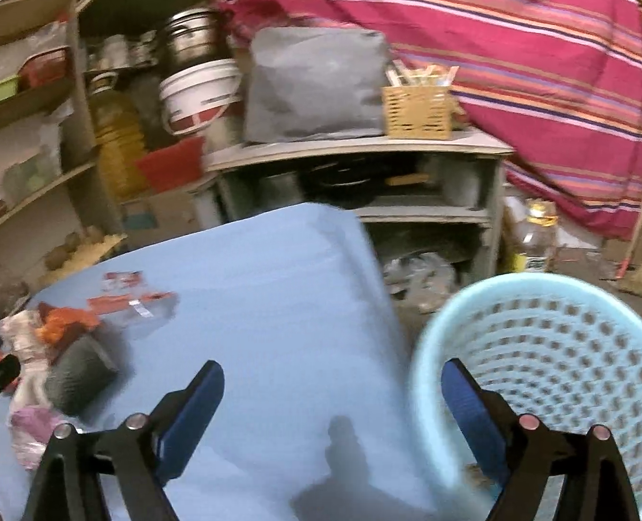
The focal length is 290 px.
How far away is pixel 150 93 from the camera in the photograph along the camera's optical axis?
34.42 inches

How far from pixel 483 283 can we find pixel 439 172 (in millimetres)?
602

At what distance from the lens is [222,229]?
47.0 cm

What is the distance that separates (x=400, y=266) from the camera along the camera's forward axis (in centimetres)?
86.0

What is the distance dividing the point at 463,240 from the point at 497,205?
12.32 inches

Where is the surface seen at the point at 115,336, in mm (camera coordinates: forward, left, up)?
(279, 248, -86)

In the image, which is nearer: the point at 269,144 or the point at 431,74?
the point at 431,74

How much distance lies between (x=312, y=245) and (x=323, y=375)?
19.9 centimetres

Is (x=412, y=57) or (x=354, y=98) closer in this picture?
(x=354, y=98)

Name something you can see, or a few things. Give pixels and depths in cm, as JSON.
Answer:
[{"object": "bottle", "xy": [537, 242], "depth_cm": 77.3}, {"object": "light blue basket", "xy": [568, 347], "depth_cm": 22.0}]

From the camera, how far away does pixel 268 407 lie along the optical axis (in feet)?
0.606

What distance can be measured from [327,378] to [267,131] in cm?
84.6

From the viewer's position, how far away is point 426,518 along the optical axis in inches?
3.99

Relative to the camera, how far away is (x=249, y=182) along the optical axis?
86.3cm

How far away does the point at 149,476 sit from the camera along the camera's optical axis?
1.72 inches

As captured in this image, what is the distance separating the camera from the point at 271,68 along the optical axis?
662 mm

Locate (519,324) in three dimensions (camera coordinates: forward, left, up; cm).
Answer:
(24.4, -20.2, -6.2)
